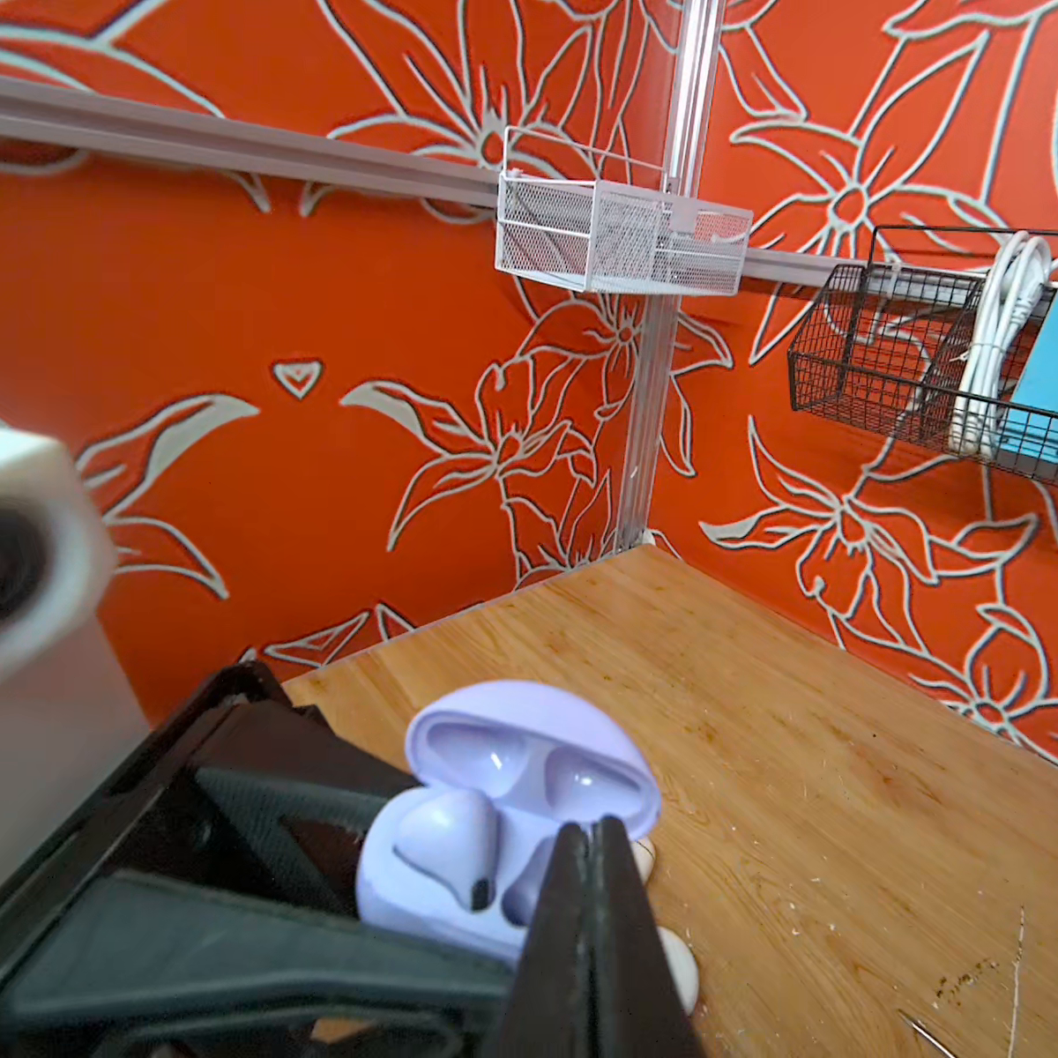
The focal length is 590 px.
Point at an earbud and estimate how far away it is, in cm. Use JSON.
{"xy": [448, 831], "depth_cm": 9.6}
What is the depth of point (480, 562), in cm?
77.0
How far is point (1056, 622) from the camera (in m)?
0.58
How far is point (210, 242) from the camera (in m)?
0.46
